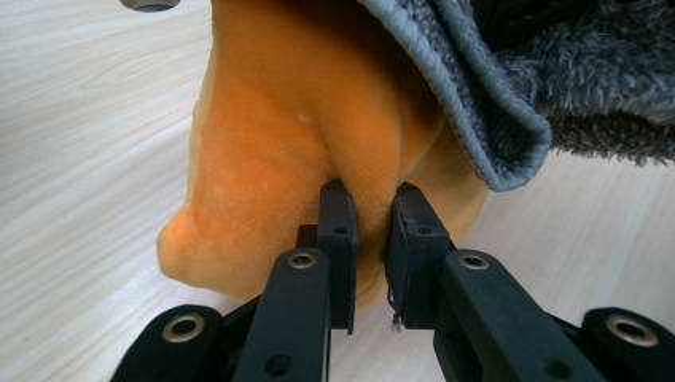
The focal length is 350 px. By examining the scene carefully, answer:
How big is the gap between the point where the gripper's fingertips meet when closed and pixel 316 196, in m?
0.020

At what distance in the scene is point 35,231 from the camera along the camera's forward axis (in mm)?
168

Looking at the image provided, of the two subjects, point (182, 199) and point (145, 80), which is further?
point (145, 80)

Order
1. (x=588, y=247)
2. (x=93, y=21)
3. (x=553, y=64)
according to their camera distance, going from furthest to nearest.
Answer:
(x=93, y=21)
(x=588, y=247)
(x=553, y=64)

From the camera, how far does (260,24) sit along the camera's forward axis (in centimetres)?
8.7

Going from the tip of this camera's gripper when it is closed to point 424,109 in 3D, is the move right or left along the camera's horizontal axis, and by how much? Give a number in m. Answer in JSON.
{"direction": "right", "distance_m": 0.018}

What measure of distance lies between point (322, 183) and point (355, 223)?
0.021m

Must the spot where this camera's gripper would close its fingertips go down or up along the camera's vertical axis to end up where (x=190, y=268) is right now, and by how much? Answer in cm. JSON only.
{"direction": "down", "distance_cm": 2.1}

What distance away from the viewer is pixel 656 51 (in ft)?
0.281

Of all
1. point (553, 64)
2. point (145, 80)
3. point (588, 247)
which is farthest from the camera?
point (145, 80)

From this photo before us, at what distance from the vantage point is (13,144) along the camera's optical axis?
0.196 m

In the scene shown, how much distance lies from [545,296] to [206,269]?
0.175 m

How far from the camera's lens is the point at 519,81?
0.096m

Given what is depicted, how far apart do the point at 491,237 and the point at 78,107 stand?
0.884ft

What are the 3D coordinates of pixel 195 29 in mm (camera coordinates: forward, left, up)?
(286, 119, 135)

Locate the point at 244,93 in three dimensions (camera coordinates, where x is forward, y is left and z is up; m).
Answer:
(0.096, 0.026, 0.027)

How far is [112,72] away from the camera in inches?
9.54

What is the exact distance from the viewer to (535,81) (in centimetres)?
9.6

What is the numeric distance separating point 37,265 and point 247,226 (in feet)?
0.413

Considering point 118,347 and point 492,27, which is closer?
point 492,27

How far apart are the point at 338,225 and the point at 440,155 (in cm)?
4.6

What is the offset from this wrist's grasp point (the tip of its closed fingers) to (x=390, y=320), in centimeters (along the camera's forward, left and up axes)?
(5.4, -1.6, -5.5)

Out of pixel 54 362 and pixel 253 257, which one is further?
pixel 54 362

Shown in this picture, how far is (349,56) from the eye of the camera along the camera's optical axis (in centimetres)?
8.7

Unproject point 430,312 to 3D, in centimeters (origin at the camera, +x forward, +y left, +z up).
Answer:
(7.9, -2.1, -2.8)

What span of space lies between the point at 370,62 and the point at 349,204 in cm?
3.7

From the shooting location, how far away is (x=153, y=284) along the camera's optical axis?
6.37 inches
